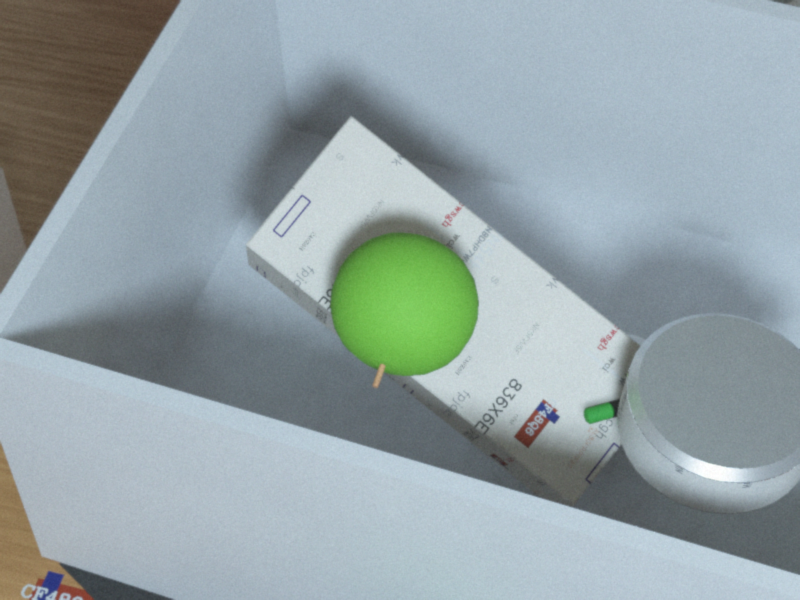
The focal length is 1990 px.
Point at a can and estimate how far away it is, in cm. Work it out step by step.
Location: (714, 413)
Opposite edges: (709, 314), (709, 512)
Size in the image = 512 - 314 = 198 px
True size ≈ 8.7 cm
Depth = focal length * true size / size in the image = 1990 * 8.7 / 198 = 87.4 cm
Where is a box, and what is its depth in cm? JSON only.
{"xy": [517, 331], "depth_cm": 88.6}
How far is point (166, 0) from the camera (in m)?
2.370
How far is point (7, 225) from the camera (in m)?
1.899
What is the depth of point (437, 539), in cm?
79.9
